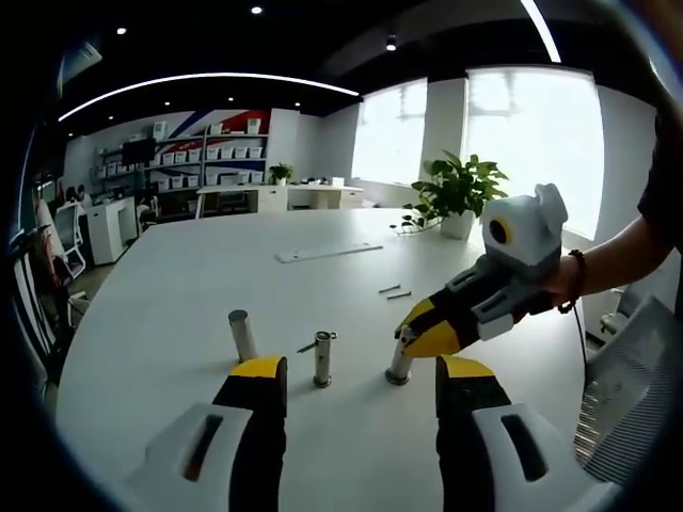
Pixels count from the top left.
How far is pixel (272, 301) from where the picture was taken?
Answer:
Roughly 32.7 centimetres from the viewpoint.
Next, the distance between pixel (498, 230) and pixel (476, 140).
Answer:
About 276.0 centimetres apart.
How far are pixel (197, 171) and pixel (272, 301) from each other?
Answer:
524.0 centimetres
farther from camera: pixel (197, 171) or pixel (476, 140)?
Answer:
Pixel (197, 171) is the farther one.
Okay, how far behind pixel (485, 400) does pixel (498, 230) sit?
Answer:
10.5 centimetres more distance.
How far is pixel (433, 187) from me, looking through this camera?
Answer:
Depth: 78.9 centimetres.
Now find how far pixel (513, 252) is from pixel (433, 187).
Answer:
That's roughly 70.4 centimetres.
